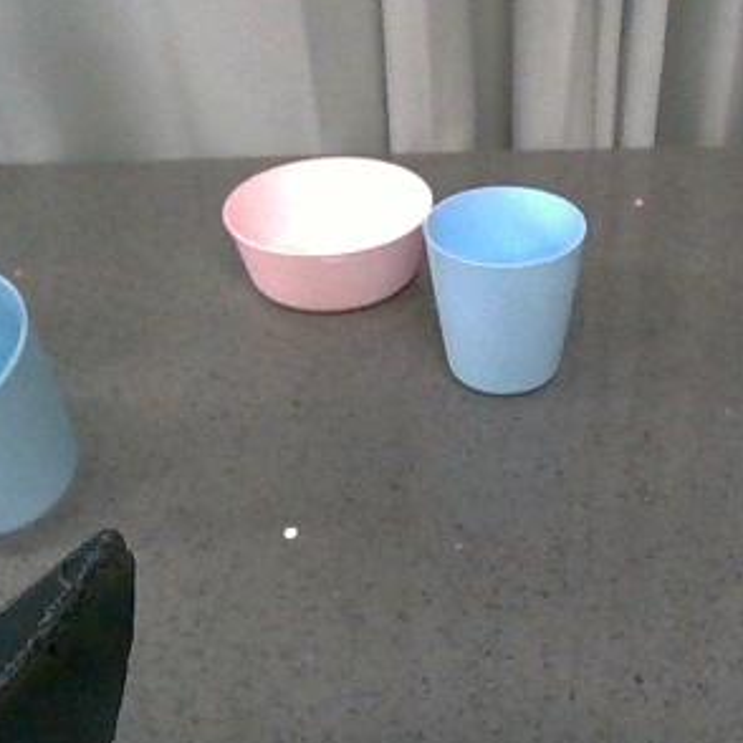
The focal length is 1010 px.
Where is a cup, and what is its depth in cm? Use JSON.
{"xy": [504, 241], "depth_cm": 51.0}
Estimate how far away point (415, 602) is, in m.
0.389
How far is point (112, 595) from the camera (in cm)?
9.4
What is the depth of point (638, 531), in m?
0.418
